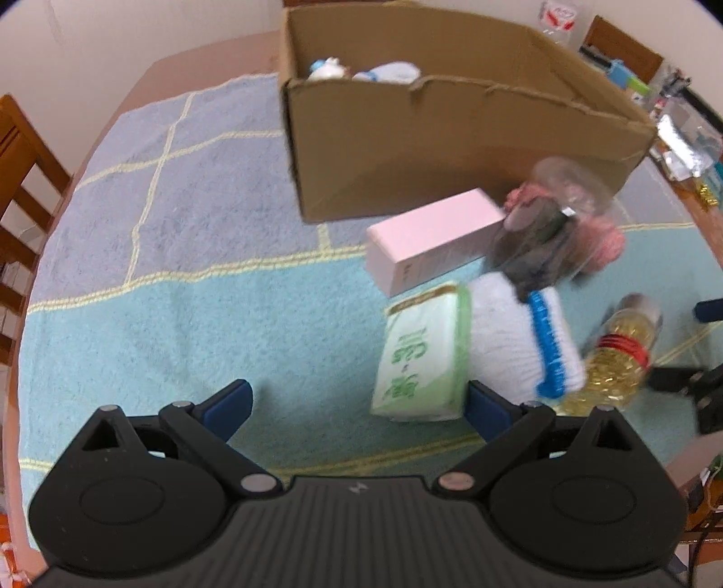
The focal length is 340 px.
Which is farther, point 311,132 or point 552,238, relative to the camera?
point 311,132

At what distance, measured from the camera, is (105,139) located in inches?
11.66

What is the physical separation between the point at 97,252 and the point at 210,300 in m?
0.128

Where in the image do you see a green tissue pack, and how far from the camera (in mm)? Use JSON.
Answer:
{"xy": [420, 358], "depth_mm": 145}

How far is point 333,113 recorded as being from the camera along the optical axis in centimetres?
15.0

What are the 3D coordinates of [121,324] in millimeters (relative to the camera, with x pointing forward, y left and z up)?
(184, 157, -13)

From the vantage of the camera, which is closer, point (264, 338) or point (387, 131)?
point (387, 131)

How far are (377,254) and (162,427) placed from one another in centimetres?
13.7

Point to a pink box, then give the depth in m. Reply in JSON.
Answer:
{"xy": [429, 240], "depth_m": 0.174}

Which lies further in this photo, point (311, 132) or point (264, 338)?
point (264, 338)

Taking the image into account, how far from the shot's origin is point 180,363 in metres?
0.174

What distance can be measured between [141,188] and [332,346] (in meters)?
0.229

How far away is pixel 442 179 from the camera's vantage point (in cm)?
20.2

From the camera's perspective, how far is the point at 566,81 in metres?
0.248

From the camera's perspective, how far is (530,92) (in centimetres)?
14.1

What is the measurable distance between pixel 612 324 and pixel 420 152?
0.155 metres

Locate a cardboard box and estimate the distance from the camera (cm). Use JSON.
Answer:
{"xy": [452, 149], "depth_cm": 17.9}

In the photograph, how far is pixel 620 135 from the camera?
16.6 cm

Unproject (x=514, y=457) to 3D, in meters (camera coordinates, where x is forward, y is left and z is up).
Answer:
(0.067, -0.037, -0.036)

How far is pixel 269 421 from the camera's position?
164 mm
